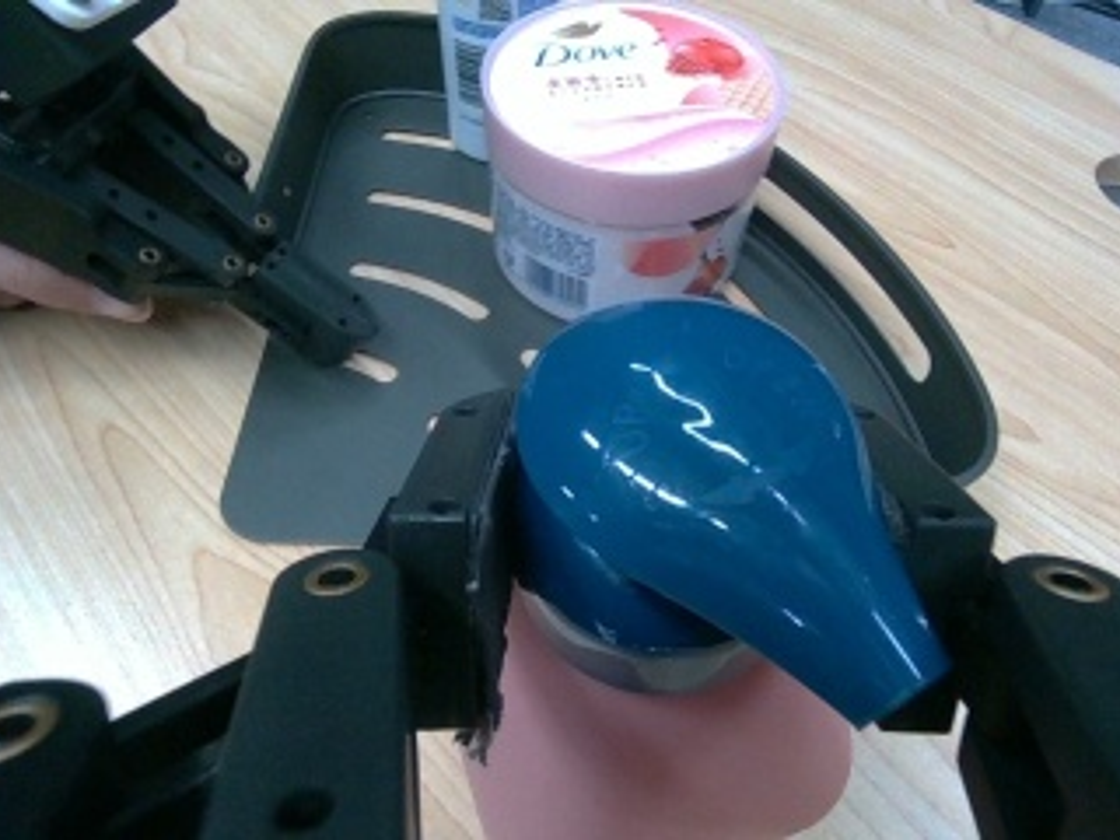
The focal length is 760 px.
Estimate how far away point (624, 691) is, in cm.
10.2
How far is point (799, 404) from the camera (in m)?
0.081
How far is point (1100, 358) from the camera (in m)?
0.276
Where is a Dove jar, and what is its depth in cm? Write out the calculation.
Pixel: (628, 141)
Edges: (491, 166), (770, 145)
Span in pixels = √((770 - 491)² + (166 - 145)²) = 280 px
Physical span ≈ 8.5 cm
Depth = focal length · physical span / span in pixels = 760 · 8.5 / 280 = 23.1 cm
